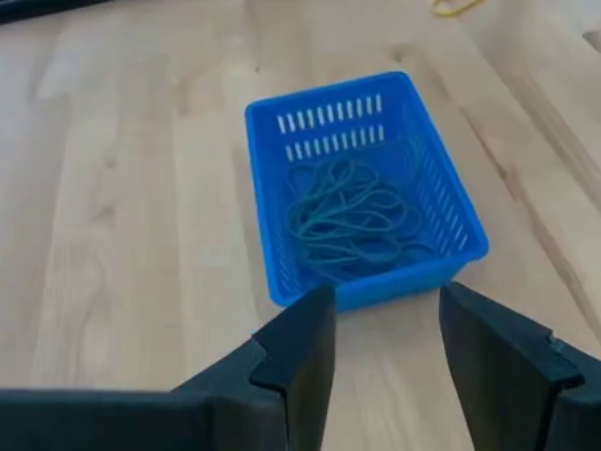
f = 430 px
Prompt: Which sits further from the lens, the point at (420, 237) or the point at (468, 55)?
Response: point at (468, 55)

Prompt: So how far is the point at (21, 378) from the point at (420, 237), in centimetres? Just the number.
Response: 26.0

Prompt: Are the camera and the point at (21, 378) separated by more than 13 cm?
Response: Yes.

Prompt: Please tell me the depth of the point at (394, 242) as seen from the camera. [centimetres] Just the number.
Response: 27.5

